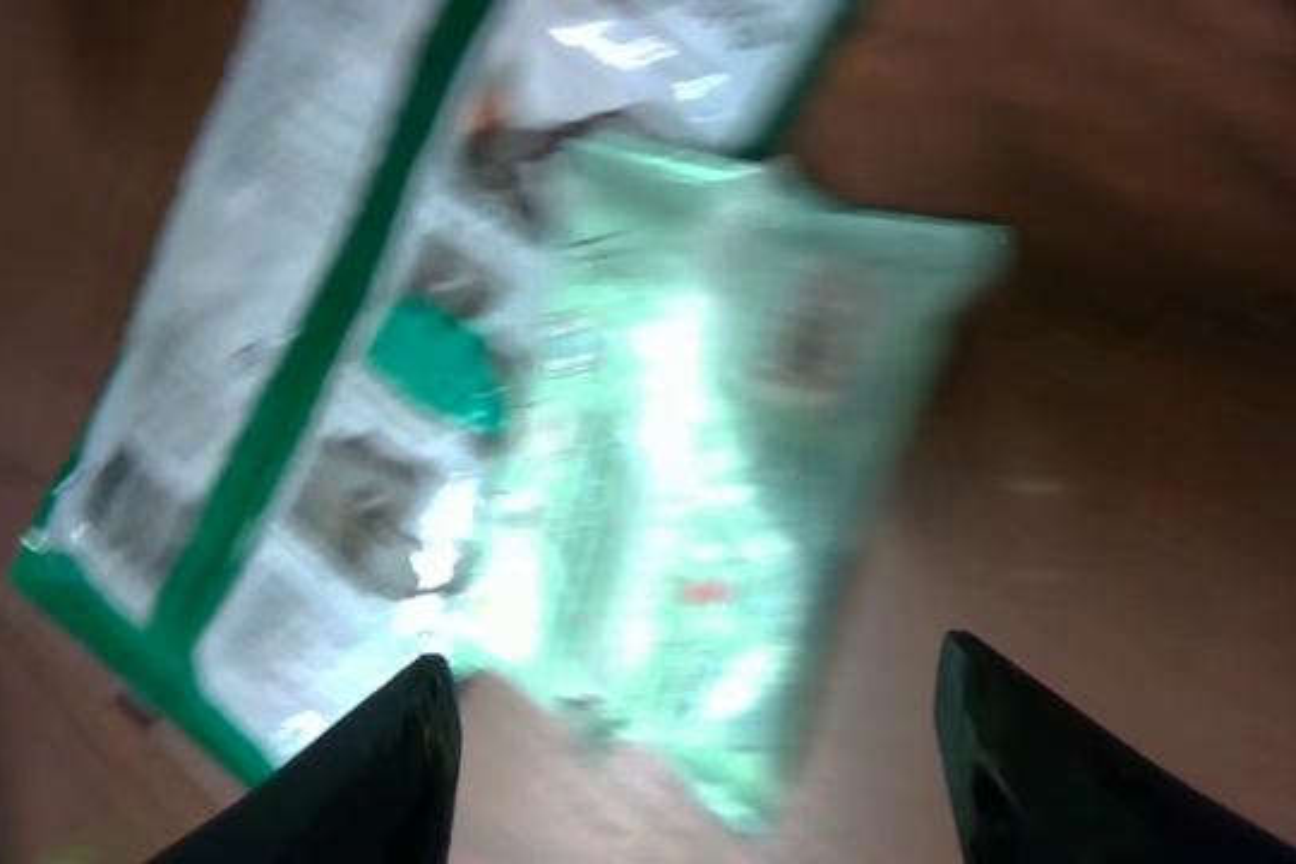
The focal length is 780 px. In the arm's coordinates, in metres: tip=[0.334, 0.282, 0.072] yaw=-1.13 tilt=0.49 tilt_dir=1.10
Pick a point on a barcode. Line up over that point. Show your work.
Barcode: pixel (138, 512)
Going straight down, the gripper lands at: (774, 593)
Error right in the picture ≈ -0.180 m
Error up in the picture ≈ 0.005 m
Picture right, in the arm's axes = (cos(yaw), sin(yaw)) = (cos(-1.13), sin(-1.13)) = (0.427, -0.904)
Picture up, in the arm's axes = (-sin(yaw), cos(yaw)) = (0.904, 0.427)
Move = error right · picture right + error up · picture up = -0.180 · (0.427, -0.904) + 0.005 · (0.904, 0.427) = (-0.072, 0.165) m
Target = tip + move = (0.334, 0.282) + (-0.072, 0.165) = (0.262, 0.447) m
Distance to move = √((-0.072)² + 0.165²) = 0.180 m
Lined up to begin with (within 0.02 m)? 0.180 ≥ 0.02, so no
